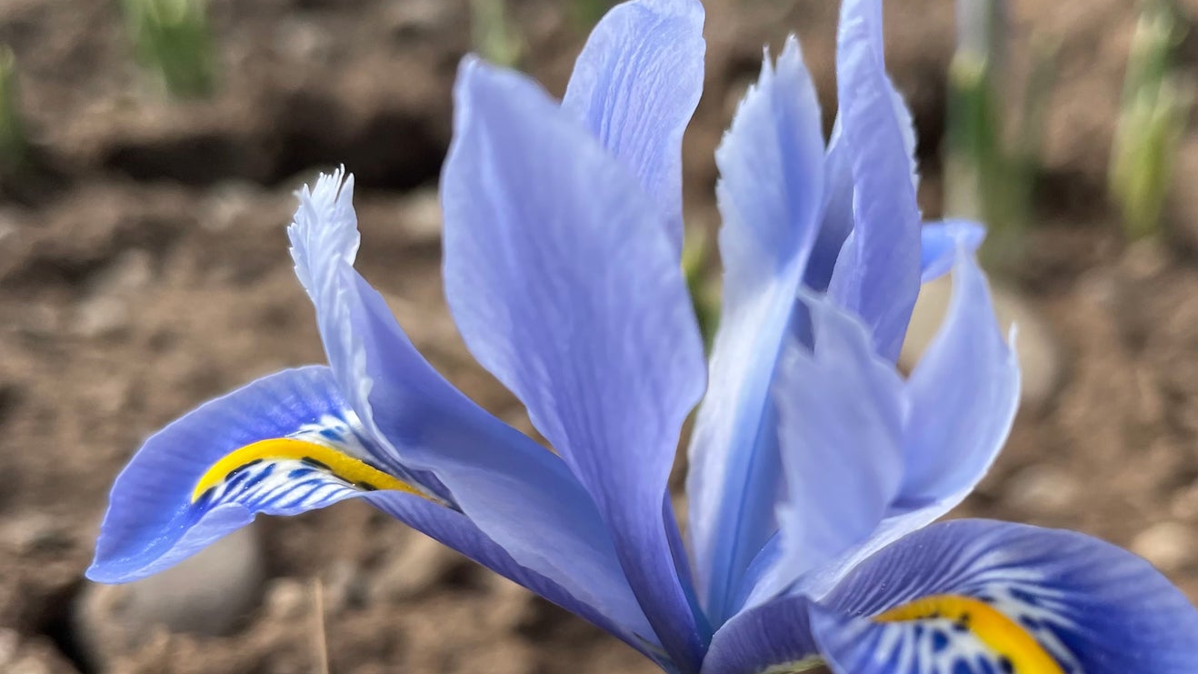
breadth of the iris standard petal at (578, 317):
0.5 in
real length of the iris standard petal at (578, 317):
1.4 in
the gray stone at (174, 598) longest visible dimension:
0.7 in
distance from camera to the gray stone at (174, 598):
7.4 in
the iris standard petal at (578, 317) z distance from camera:
4.4 in
